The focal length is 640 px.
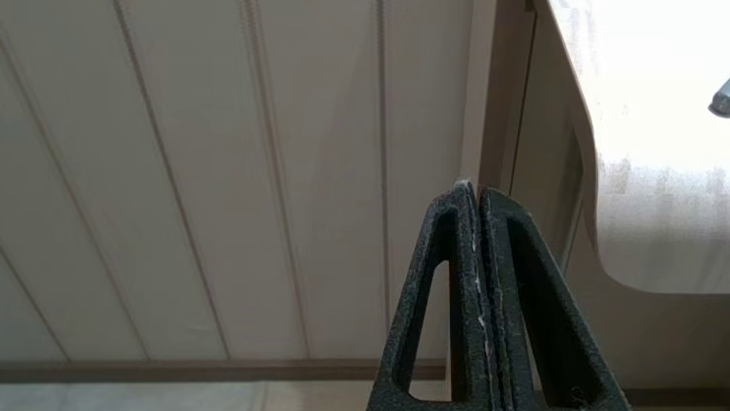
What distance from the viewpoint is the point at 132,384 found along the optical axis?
1.087 m

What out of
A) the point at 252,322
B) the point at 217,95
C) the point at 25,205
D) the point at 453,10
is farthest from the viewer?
the point at 252,322

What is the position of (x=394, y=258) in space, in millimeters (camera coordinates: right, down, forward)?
(42, 71, 849)

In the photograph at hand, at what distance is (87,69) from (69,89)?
0.124 ft

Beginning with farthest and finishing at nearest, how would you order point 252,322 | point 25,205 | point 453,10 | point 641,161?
point 252,322
point 25,205
point 453,10
point 641,161

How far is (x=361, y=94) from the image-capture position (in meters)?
0.662

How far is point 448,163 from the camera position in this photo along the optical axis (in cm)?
72.1

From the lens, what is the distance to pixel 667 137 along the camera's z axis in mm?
284

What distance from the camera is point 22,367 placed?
1102 millimetres

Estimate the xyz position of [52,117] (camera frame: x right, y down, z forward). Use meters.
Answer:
(-0.331, -0.093, 0.717)

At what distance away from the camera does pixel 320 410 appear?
101.7 centimetres

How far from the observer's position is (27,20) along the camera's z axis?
0.633 meters

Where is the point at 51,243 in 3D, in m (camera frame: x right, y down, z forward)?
(-0.408, 0.051, 0.875)

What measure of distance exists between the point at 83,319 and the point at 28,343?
13.7cm

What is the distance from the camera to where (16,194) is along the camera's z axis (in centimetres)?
80.9

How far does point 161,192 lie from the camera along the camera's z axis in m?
0.788

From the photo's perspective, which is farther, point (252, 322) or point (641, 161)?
point (252, 322)

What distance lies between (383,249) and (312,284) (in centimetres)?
13.0

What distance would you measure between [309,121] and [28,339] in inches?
26.36

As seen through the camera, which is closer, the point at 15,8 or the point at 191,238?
the point at 15,8

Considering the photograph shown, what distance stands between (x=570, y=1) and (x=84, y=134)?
562mm

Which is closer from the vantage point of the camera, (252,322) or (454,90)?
(454,90)

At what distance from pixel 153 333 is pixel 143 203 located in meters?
0.305
